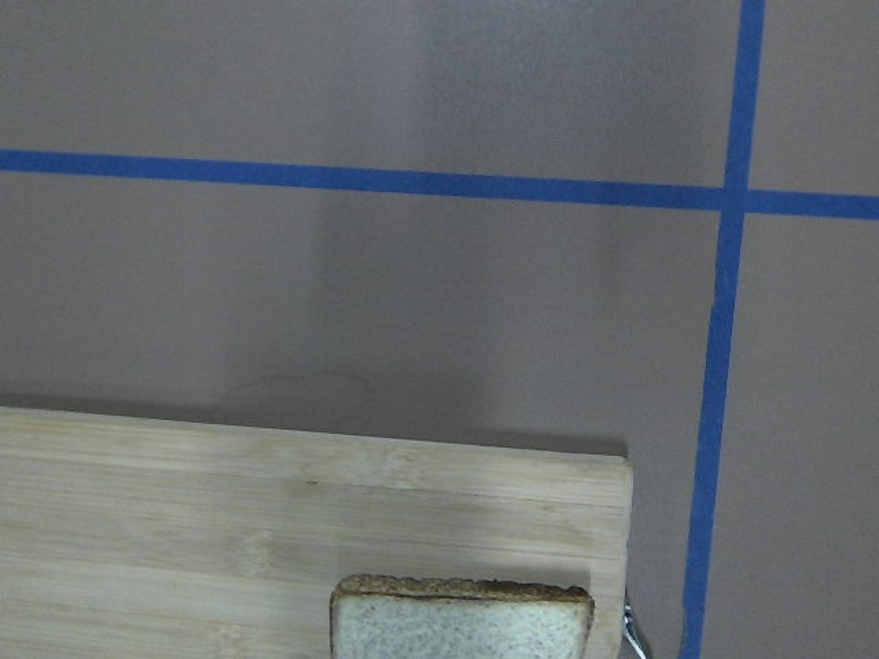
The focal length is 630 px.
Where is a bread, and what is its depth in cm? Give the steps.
Location: (382, 617)
Opposite edges: (331, 617), (591, 617)
Size in pixels = 591 - 331 = 260 px
Actual size ~ 10.8 cm
Depth = focal length * actual size / size in pixels = 630 * 10.8 / 260 = 26.2 cm
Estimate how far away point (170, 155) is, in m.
0.29
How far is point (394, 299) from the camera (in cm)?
29.0
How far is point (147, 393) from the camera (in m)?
0.30
